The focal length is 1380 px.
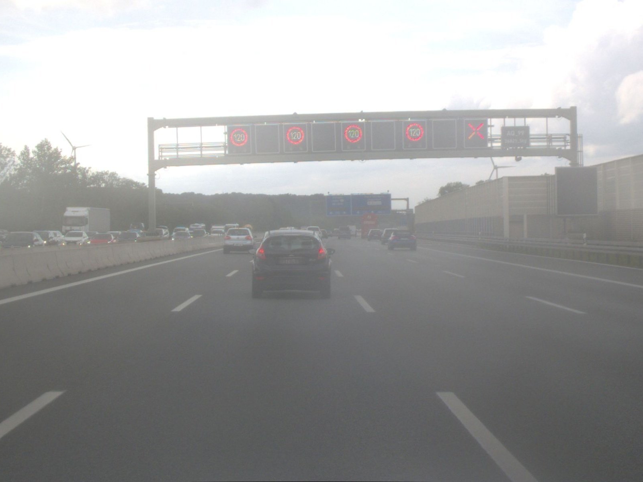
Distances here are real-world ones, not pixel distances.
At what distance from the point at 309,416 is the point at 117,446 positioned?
6.62 ft

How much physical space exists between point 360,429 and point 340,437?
578 mm

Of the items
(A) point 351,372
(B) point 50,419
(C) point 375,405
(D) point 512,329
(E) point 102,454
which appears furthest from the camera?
(D) point 512,329

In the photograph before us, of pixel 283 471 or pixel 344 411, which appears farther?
pixel 344 411

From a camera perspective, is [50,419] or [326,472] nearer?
[326,472]

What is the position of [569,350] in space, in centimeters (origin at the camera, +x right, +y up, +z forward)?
(312, -137, 1735)

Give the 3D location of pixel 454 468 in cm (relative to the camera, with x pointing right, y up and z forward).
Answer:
(85, -144, 878)

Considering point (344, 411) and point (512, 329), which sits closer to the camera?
point (344, 411)

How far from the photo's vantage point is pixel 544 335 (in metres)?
19.8

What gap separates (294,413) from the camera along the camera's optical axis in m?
11.2

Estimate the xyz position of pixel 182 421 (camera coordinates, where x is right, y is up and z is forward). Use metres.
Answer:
(-1.09, -1.41, 10.81)

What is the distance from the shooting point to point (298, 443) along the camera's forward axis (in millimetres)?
9769

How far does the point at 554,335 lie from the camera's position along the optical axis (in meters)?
19.6

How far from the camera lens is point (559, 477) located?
8.40 metres

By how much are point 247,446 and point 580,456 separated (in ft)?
7.48

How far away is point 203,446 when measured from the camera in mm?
9498

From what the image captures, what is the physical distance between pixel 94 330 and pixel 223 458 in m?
11.3

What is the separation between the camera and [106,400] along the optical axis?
12.1 meters

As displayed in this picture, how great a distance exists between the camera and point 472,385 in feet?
43.8

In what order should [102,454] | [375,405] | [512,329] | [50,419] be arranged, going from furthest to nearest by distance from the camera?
[512,329] → [375,405] → [50,419] → [102,454]

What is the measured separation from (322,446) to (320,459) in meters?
0.64

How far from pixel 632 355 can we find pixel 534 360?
138 centimetres

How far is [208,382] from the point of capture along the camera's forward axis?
13.3 metres
